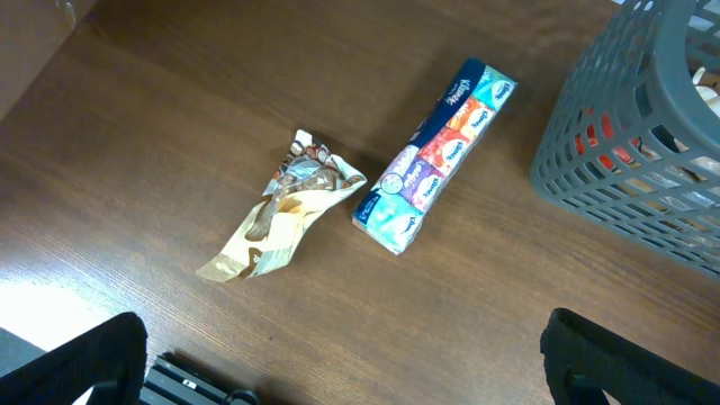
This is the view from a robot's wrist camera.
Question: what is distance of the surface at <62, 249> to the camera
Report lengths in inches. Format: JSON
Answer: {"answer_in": 18.0}

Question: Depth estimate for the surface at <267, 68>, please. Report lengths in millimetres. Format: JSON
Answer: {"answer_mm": 522}

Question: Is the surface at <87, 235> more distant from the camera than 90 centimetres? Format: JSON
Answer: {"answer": false}

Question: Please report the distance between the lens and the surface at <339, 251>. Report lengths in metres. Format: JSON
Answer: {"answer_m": 0.470}

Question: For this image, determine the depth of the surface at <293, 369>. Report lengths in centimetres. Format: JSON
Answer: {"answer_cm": 43.8}

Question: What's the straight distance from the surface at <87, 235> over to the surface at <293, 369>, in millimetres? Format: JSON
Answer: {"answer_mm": 313}

